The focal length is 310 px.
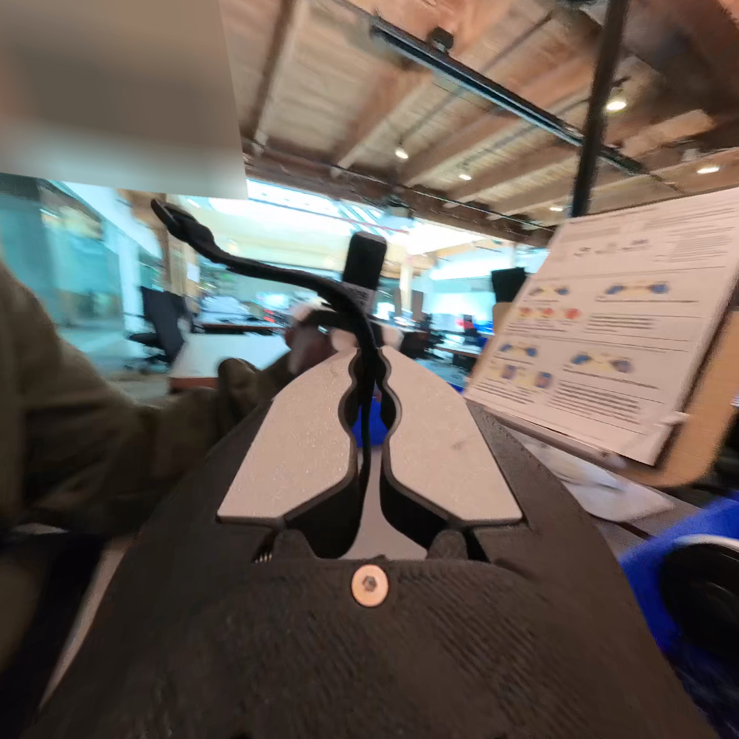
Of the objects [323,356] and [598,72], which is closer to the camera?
[323,356]

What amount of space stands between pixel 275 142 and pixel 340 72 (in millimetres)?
1877

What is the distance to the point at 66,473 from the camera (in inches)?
11.99

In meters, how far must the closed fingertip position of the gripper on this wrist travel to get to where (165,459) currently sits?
0.297

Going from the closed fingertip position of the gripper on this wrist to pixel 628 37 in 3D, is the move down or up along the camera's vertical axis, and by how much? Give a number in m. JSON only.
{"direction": "up", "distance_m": 2.073}

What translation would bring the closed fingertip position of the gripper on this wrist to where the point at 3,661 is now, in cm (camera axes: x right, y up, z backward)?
(-26.7, -22.1, -8.1)

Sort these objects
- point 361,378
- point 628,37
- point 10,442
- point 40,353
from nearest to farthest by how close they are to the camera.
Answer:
point 361,378, point 10,442, point 40,353, point 628,37

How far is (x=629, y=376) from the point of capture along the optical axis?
41.2 centimetres

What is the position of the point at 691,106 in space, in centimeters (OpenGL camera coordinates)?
(331.5, 271.3, -319.3)

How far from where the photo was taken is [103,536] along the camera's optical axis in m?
0.327

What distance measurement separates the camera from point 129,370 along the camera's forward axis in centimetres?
390.2

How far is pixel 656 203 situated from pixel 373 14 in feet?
9.347

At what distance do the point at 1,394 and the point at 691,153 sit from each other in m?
6.379

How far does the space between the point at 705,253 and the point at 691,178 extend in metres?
6.428

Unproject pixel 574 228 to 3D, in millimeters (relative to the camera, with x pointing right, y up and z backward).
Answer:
(408, 280, -616)

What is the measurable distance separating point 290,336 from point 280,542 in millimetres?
192

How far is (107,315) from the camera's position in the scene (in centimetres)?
497.7

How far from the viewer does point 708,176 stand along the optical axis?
442.4cm

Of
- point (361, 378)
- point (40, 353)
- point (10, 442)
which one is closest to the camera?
point (361, 378)

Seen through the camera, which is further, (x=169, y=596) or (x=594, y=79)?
(x=594, y=79)

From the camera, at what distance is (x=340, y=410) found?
9.2cm

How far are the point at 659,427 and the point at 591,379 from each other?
101mm

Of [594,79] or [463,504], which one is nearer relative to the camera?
[463,504]

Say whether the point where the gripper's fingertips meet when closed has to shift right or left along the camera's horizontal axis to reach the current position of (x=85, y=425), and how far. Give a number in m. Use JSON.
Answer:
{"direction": "left", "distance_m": 0.284}

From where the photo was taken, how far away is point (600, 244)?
55.2 cm

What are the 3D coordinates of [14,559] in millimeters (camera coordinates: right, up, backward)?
(-326, -174, -285)

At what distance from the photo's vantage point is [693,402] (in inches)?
14.04
